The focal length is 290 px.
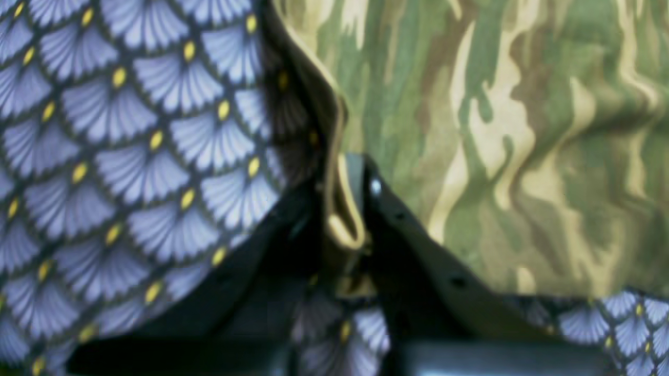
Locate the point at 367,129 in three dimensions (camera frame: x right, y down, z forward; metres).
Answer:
(0.014, -0.025, 0.120)

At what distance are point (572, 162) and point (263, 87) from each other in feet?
0.510

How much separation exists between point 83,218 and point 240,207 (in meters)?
0.059

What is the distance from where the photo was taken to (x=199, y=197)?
0.117 metres

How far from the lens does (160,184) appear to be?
0.380ft

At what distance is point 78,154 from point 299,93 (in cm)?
9.0

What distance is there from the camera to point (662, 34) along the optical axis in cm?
15.2

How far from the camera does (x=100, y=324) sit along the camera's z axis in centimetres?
10.9

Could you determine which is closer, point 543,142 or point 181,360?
point 181,360

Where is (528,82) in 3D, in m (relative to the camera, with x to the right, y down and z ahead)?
(0.095, -0.052, 0.137)

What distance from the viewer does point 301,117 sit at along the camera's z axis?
125 mm

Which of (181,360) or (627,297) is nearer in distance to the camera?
(181,360)

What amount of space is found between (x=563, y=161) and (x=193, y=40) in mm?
183

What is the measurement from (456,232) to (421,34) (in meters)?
0.091

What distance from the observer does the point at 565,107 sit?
135 millimetres

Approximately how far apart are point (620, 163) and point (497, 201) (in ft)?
0.245

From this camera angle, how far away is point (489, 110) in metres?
0.131

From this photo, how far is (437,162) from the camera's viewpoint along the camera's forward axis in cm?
12.3

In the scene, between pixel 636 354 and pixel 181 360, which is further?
pixel 636 354

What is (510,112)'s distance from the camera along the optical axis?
0.133m

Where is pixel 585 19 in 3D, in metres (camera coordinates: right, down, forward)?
(0.126, -0.085, 0.139)
